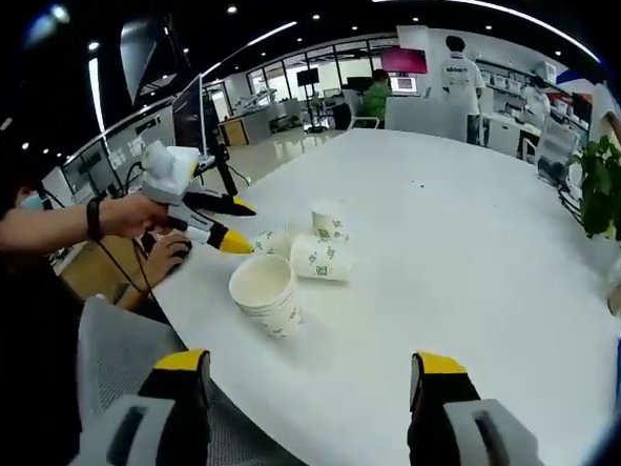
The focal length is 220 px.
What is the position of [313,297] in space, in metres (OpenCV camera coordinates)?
(0.005, 0.096, 0.321)

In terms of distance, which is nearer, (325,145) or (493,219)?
(493,219)

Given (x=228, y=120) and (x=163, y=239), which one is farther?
(x=228, y=120)

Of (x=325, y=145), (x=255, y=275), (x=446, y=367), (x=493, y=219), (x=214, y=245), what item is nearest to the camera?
(x=446, y=367)

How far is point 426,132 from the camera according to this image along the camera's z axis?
2.953 feet

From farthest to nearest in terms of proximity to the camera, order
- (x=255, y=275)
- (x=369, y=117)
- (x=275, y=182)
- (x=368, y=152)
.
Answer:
(x=369, y=117), (x=368, y=152), (x=275, y=182), (x=255, y=275)

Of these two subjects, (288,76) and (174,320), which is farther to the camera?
(288,76)

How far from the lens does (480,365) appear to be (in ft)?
0.573

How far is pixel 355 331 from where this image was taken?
263mm

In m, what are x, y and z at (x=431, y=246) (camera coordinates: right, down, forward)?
(0.217, 0.022, 0.354)

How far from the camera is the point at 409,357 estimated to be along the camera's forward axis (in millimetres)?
217

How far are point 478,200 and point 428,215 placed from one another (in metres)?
0.179

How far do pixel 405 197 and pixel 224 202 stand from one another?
1.312ft

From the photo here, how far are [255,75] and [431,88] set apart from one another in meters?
4.621

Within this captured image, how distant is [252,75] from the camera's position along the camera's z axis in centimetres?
488.8

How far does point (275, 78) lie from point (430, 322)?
6.196 metres

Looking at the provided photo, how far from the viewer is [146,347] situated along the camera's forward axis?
0.233m

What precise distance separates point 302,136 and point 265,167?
1649 millimetres

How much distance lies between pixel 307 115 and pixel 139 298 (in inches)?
203.65

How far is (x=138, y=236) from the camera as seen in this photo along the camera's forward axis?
0.861ft

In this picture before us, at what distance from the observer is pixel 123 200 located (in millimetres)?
230

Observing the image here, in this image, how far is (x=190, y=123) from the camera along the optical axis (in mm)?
518

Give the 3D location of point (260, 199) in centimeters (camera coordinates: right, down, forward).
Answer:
(-14.5, -9.8, 62.0)
